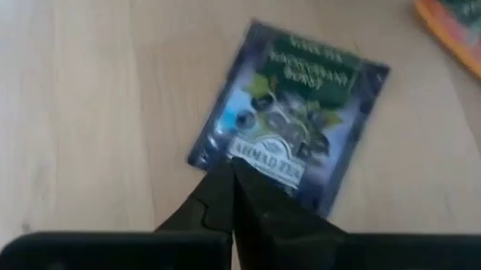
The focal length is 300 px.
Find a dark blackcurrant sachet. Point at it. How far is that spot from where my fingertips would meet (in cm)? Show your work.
Where the fingertips would meet: at (229, 179), depth: about 10.9 cm
Dark blackcurrant sachet: at (299, 93), depth: about 13.4 cm
Ahead = object depth - fingertip depth = 13.4 - 10.9 = 2.5 cm
Right of the fingertips: about 3.4 cm
Down from the fingertips: about -3.4 cm
Straight-line distance = sqrt(ahead^2 + right^2 + down^2) = sqrt(2.5^2 + 3.4^2 + (-3.4)^2) = 5.4 cm
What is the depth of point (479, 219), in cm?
11.6
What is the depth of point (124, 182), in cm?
14.0
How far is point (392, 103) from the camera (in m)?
0.130
